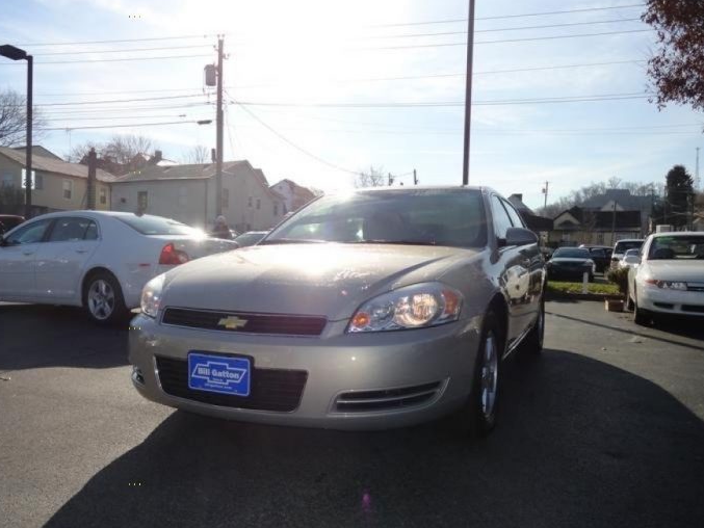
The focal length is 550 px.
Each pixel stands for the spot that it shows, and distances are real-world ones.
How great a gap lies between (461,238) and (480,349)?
0.96 m

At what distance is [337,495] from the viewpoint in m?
2.48

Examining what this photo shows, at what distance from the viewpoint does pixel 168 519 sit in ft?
7.33

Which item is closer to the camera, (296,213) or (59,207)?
(296,213)

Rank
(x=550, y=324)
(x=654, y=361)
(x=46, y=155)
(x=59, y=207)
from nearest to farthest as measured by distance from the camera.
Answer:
(x=654, y=361)
(x=550, y=324)
(x=59, y=207)
(x=46, y=155)

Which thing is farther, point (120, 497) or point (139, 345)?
point (139, 345)

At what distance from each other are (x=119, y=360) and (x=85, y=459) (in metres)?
2.35

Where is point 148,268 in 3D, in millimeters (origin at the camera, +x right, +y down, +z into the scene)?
(-2440, 57, 6458)

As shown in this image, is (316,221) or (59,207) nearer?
(316,221)

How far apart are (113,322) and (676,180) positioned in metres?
87.5

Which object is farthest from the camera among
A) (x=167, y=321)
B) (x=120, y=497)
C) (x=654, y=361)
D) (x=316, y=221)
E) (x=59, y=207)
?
(x=59, y=207)

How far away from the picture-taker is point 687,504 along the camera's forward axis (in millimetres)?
2456

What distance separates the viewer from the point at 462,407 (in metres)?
2.80

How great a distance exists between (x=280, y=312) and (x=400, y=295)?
0.58 metres

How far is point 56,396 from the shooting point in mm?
3900

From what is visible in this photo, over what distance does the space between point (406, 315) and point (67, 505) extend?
1.73 meters

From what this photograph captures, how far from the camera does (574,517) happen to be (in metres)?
2.33

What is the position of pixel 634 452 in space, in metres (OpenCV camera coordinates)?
(1.58, 1.06, 3.07)

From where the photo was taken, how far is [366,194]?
433cm

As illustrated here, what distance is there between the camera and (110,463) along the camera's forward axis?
9.12 feet

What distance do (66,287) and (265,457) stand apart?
5.21 meters

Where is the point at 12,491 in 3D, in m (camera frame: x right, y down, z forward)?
(-1.57, 1.05, 2.46)

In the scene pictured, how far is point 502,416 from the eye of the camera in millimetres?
3651
